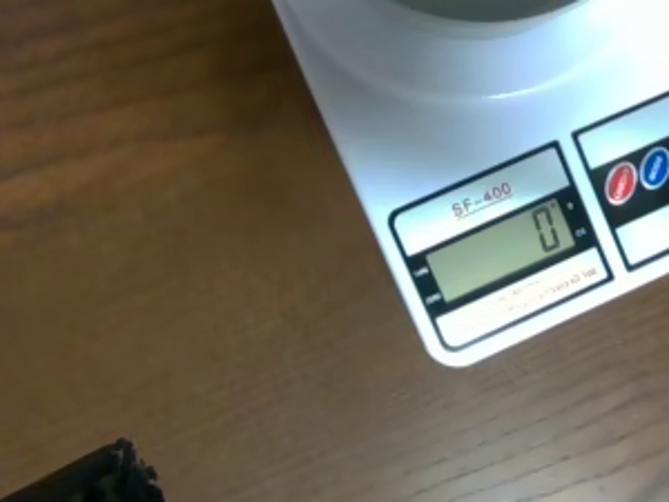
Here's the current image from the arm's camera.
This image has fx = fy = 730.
Where along the depth axis is the spot at pixel x=569, y=418, counting from the camera?
(A) 15.6 centimetres (B) 45.5 centimetres (C) 77.8 centimetres (D) 26.7 centimetres
D
What depth does the camera see the spot at pixel x=522, y=108 at?
(A) 9.2 centimetres (B) 18.0 centimetres (C) 25.2 centimetres (D) 12.8 centimetres
C
What is the distance between the camera and the spot at pixel x=567, y=358?
(A) 11.9 centimetres (B) 7.9 centimetres (C) 17.8 centimetres (D) 26.8 centimetres
D
What is the depth value of the spot at pixel x=491, y=351?
(A) 13.4 centimetres (B) 49.6 centimetres (C) 25.8 centimetres
C
What distance is the spot at pixel x=36, y=387 from the camera at?
(A) 19.1 centimetres (B) 29.2 centimetres
B
Compute the depth of the spot at pixel x=420, y=433 in camera coordinates.
(A) 18.3 centimetres (B) 27.4 centimetres (C) 41.0 centimetres (D) 61.4 centimetres
B
